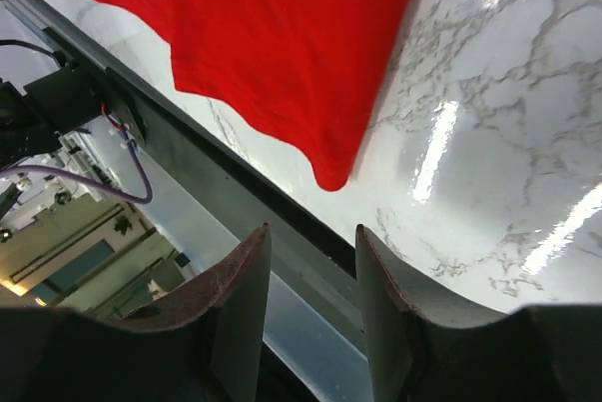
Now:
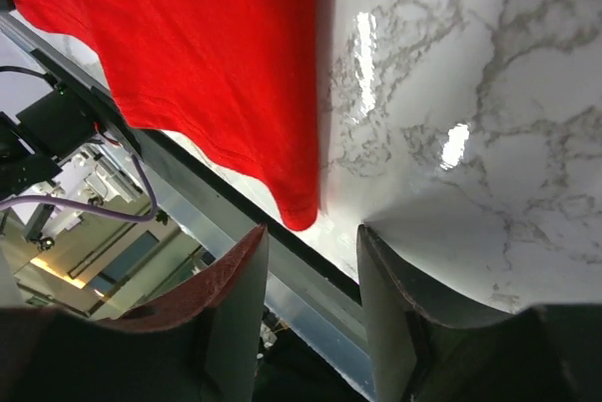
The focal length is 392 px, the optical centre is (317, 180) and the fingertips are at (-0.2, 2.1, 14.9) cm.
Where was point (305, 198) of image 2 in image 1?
[347, 156]
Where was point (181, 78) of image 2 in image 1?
[245, 46]
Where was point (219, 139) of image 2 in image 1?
[269, 103]
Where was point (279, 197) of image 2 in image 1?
[323, 154]
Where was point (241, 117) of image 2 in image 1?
[305, 77]
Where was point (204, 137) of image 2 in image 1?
[252, 103]
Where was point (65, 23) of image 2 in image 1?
out of view
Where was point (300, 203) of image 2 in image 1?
[341, 160]
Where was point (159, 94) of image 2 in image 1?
[215, 62]
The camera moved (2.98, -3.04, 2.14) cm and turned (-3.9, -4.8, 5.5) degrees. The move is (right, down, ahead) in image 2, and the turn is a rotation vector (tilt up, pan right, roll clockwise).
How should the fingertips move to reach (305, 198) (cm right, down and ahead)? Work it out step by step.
Same point in image 1: (347, 156)
Lens distortion: small
Corrected for the turn = (347, 156) rotated by (3.9, 4.8, -5.5) degrees = (377, 124)
Shift in y = 124 − 198 = -74 px
Pixels from centre = 124 − 180 = -56 px
Depth = (focal length × move down − pixels from centre × move ahead) / shift = (392 × (-3.04) − (-56) × 2.14) / (-74) = (-1191.68 − (-119.84)) / (-74) = -1071.84 / (-74) = 14.5 cm
Right of the camera = (x − centre x) × depth / focal length = (305 − 317) × 14.5 / 392 = -0.4 cm
Down from the camera = (y − centre y) × depth / focal length = (198 − 180) × 14.5 / 392 = 0.7 cm
From the fingertips = (right, down, depth) − fingertips = (-0.4, 0.7, 14.5) − (-0.2, 2.1, 14.9) = (-0.2, -1.4, -0.4) cm
If I closed now, would that point be between the fingertips? maybe
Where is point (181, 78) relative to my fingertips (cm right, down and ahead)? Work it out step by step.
Same point in image 1: (245, 46)
Lens distortion: small
Corrected for the turn = (245, 46) rotated by (3.9, 4.8, -5.5) degrees = (263, 24)
Shift in x = 263 − 181 = 82 px
Pixels from centre = 263 − 317 = -54 px
Depth = (focal length × move right − pixels from centre × move ahead) / shift = (392 × 2.98 − (-54) × 2.14) / 82 = (1168.16 − (-115.56)) / 82 = 1283.72 / 82 = 15.7 cm
Right of the camera = (x − centre x) × depth / focal length = (181 − 317) × 15.7 / 392 = -5.4 cm
Down from the camera = (y − centre y) × depth / focal length = (78 − 180) × 15.7 / 392 = -4.1 cm
From the fingertips = (right, down, depth) − fingertips = (-5.4, -4.1, 15.7) − (-0.2, 2.1, 14.9) = (-5.2, -6.2, 0.8) cm
If I closed now, would that point be between the fingertips? no
